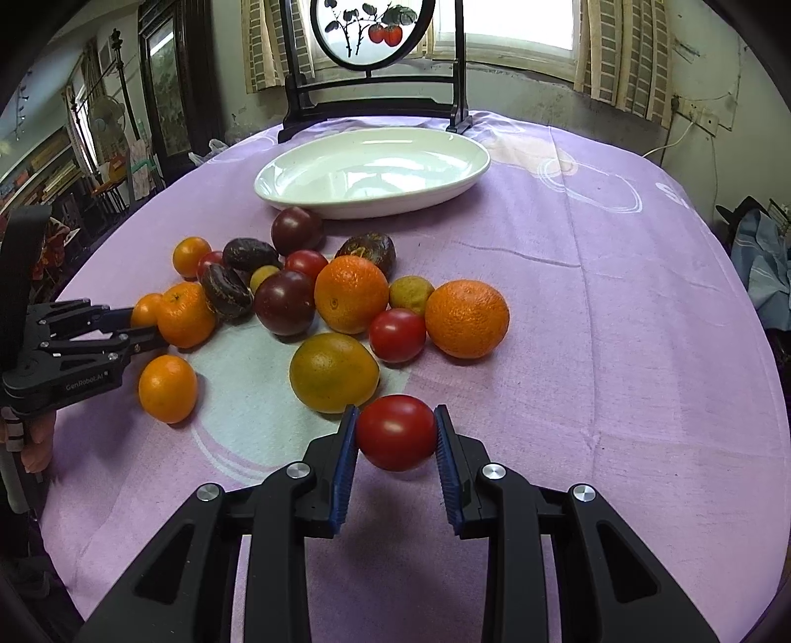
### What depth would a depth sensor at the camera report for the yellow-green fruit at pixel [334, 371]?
Around 12.7 centimeters.

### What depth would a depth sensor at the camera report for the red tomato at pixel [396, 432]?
Around 9.6 centimeters.

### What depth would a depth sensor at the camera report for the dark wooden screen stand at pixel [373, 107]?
Around 45.5 centimeters.

